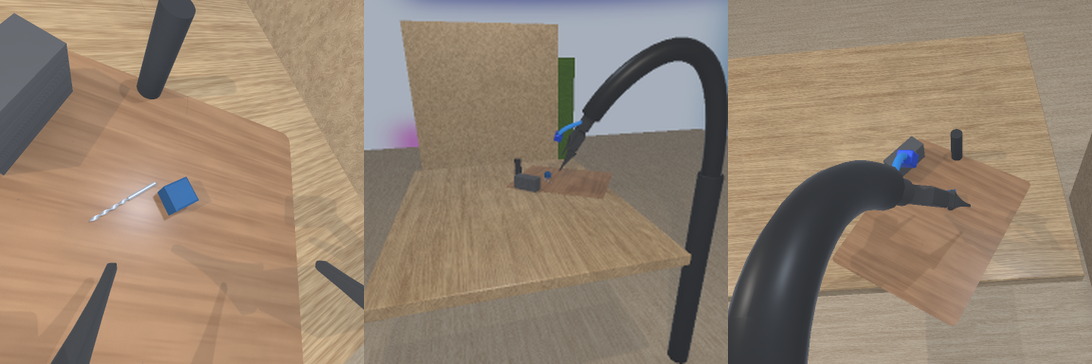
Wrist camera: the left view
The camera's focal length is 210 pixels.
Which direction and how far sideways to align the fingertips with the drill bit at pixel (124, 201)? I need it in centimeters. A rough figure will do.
6 centimeters to the left.
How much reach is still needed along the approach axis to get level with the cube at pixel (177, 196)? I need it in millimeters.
About 54 millimeters.
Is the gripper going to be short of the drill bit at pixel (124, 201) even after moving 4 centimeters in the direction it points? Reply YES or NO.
YES.
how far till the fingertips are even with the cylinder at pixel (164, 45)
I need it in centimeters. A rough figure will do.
About 7 centimeters.
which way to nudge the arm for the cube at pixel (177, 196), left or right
Left.
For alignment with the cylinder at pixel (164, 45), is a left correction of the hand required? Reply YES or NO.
YES.
